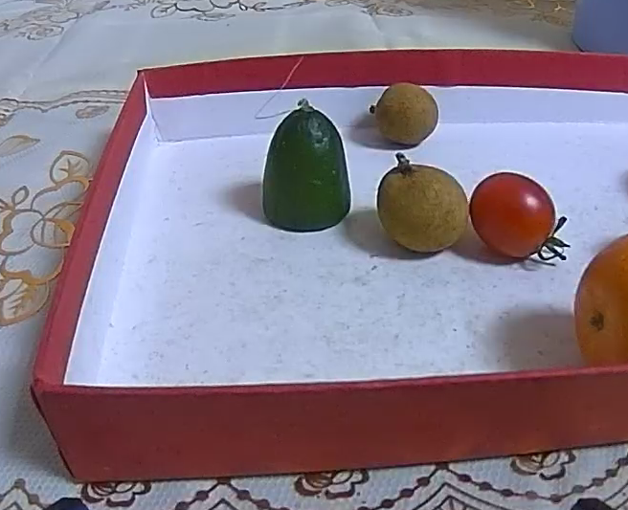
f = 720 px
**Question:** Where in the image can you see the red cherry tomato? If something is missing from the image, reply "N/A".
**Answer:** (512, 213)

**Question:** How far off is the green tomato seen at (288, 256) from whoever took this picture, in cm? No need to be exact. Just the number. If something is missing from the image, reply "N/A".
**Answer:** N/A

**Question:** Give the pixel coordinates of the shallow red box. If something is missing from the image, reply "N/A".
**Answer:** (448, 412)

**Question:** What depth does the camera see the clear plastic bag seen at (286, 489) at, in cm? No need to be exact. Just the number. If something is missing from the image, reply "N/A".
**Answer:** N/A

